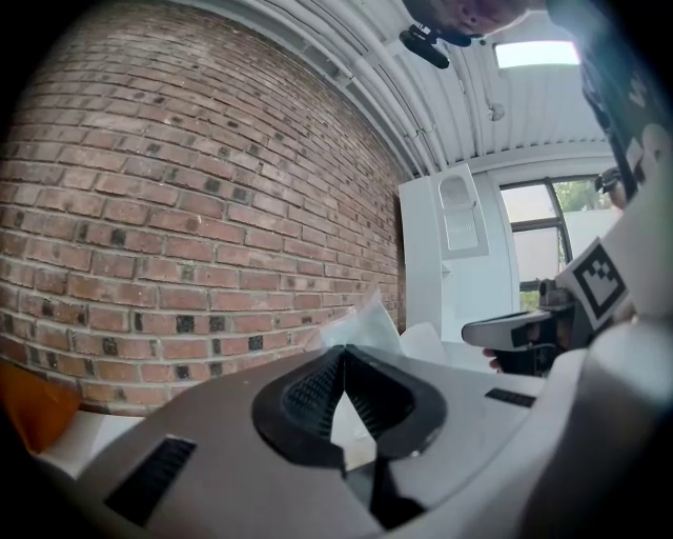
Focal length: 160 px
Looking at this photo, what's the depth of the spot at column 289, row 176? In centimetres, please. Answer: About 51.0cm.
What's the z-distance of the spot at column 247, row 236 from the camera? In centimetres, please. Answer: Roughly 40.1cm from the viewpoint.
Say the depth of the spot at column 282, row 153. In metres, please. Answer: Depth: 0.489m.
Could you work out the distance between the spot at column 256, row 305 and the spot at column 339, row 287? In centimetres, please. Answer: ~33.9cm
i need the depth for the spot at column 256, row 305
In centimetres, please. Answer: Somewhere near 40.4cm.
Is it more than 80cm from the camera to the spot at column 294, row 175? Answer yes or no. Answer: No
